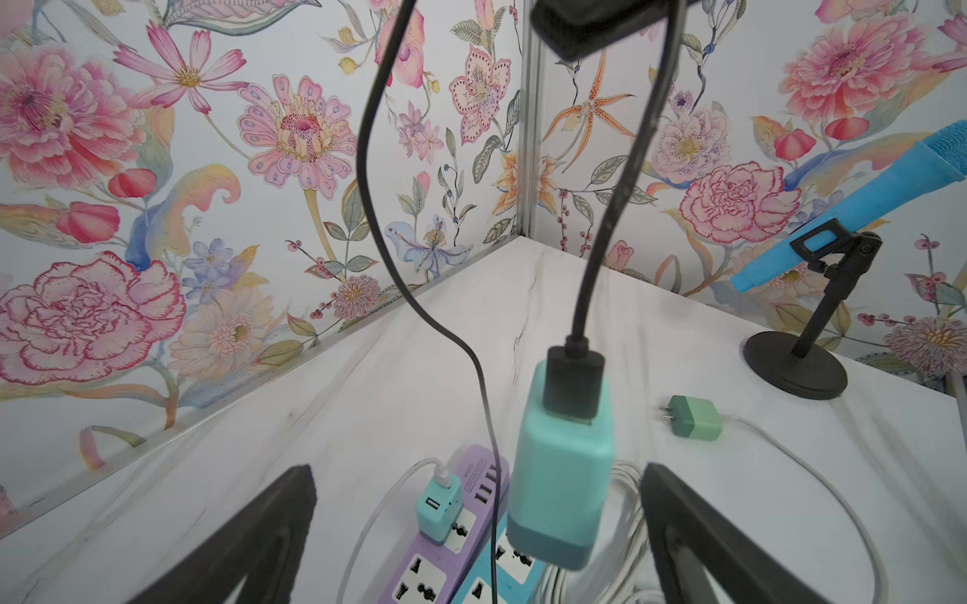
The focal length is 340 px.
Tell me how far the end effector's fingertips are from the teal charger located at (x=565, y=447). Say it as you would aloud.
Twenty-six millimetres.
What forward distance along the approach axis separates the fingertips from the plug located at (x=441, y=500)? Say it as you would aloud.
One hundred nineteen millimetres.
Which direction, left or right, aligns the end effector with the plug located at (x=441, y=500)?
Left.
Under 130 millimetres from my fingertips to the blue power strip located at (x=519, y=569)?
No.
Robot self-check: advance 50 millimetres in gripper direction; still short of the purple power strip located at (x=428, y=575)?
Yes.
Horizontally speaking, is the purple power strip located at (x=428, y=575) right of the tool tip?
No.
